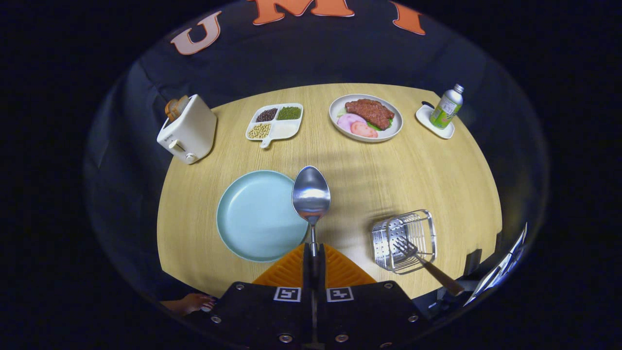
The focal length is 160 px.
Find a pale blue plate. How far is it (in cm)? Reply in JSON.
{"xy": [260, 224], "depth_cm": 29.9}
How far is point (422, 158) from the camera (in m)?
0.322
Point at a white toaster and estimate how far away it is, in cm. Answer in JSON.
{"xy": [186, 134], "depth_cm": 29.6}
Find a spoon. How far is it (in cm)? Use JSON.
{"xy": [309, 192], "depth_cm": 15.6}
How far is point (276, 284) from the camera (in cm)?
7.4
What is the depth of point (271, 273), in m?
0.087
